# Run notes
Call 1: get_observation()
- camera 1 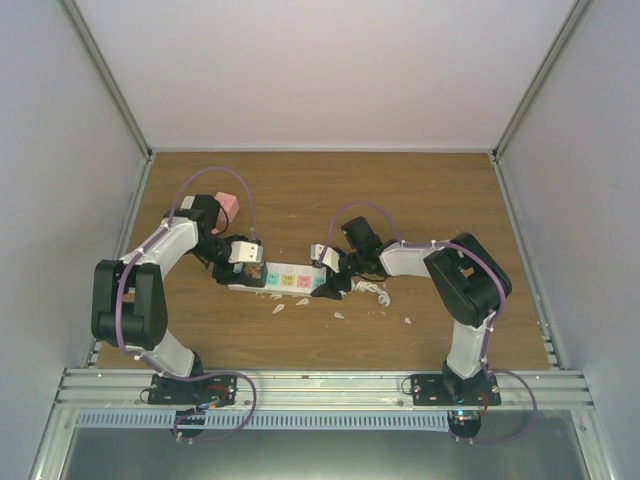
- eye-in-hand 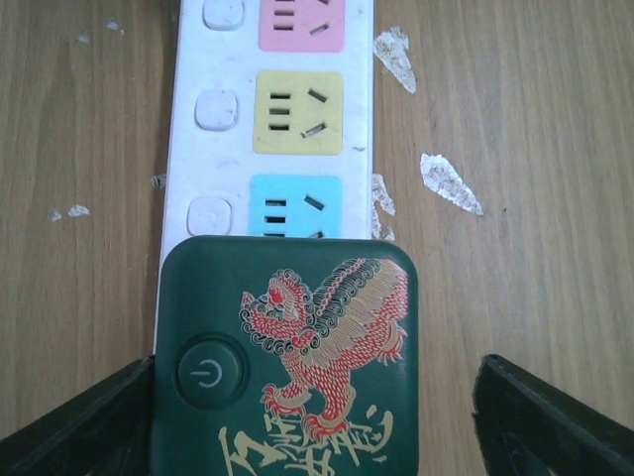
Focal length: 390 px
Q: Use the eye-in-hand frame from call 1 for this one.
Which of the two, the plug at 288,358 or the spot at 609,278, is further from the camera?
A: The spot at 609,278
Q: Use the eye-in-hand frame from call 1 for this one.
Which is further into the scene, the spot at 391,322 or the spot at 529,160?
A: The spot at 529,160
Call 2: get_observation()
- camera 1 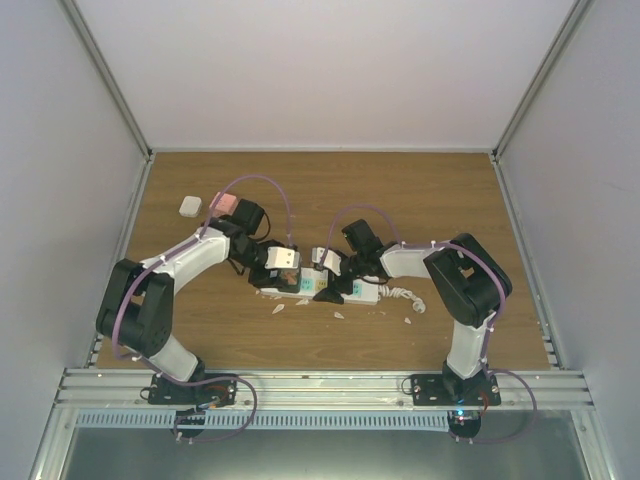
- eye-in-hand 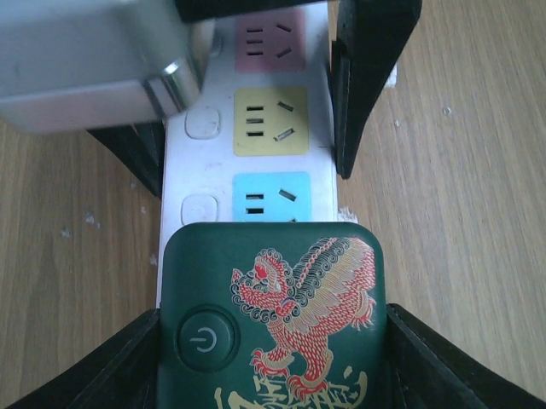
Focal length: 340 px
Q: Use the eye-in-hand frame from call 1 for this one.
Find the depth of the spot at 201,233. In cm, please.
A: 14.1 cm
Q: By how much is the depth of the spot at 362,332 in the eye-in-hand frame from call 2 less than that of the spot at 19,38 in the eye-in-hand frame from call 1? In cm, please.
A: 10.5 cm
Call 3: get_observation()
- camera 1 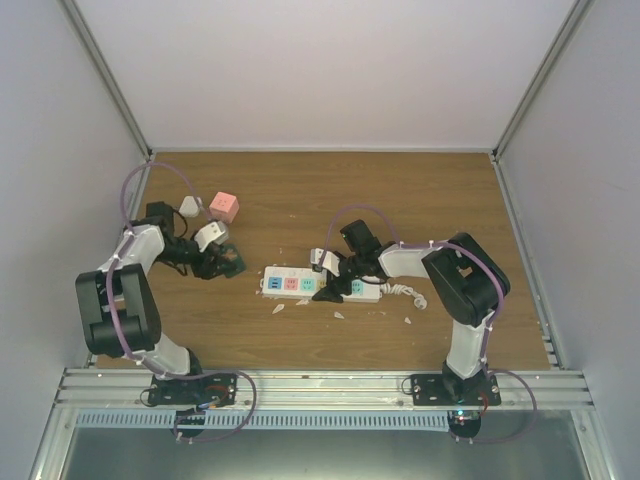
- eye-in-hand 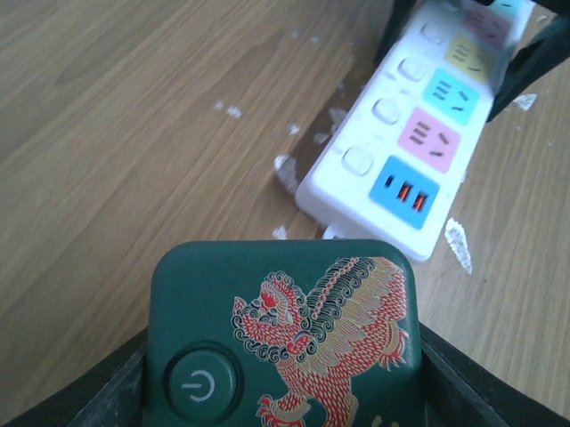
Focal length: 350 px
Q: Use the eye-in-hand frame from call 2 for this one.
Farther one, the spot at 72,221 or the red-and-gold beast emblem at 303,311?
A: The spot at 72,221
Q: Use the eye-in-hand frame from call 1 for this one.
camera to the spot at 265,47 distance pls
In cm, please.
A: 15.1 cm
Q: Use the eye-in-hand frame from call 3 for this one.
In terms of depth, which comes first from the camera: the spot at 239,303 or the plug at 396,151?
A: The spot at 239,303
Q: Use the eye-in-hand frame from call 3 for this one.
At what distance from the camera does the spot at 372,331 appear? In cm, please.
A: 7.5 cm
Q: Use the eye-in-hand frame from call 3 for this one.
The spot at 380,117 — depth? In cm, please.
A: 20.5 cm
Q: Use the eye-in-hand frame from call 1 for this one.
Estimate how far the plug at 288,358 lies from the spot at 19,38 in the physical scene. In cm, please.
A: 20.9 cm
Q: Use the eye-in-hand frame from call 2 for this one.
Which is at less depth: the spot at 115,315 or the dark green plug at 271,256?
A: The dark green plug at 271,256
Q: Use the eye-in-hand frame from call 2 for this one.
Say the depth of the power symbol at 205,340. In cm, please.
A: 7.3 cm
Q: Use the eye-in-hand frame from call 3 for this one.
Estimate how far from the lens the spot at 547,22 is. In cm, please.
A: 32.9 cm
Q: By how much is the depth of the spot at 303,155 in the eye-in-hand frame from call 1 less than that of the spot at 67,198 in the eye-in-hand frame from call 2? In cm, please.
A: 3.7 cm
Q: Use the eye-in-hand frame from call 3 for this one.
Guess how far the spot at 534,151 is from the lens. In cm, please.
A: 26.8 cm
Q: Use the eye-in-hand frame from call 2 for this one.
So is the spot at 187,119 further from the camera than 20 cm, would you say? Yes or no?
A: No
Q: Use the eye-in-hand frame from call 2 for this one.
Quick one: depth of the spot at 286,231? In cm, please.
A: 7.7 cm
